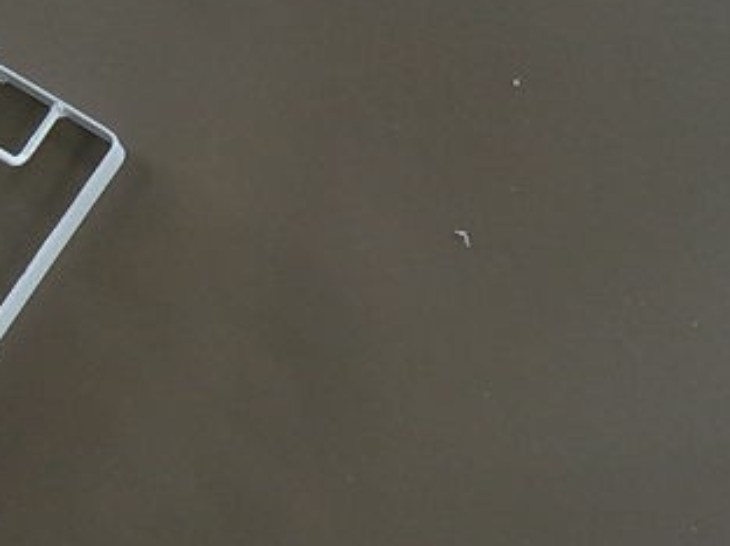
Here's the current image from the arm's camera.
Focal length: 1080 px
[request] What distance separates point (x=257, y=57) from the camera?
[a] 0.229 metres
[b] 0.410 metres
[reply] b
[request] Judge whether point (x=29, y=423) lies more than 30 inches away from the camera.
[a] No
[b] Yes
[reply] a
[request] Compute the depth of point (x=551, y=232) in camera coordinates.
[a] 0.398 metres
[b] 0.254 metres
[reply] a
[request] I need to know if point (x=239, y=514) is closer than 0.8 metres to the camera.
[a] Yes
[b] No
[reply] a
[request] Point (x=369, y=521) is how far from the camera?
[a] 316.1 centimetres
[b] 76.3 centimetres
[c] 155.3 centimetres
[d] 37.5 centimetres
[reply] d
